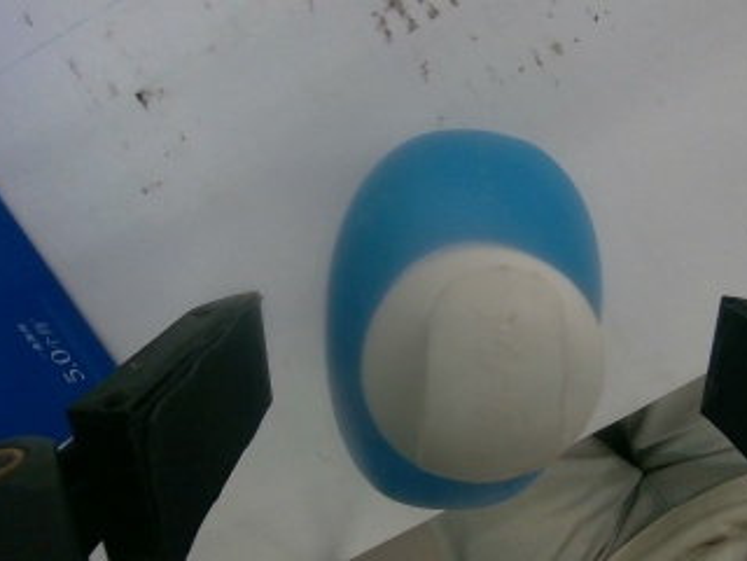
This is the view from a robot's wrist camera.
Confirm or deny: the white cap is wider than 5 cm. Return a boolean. False
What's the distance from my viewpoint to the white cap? 5.8 cm
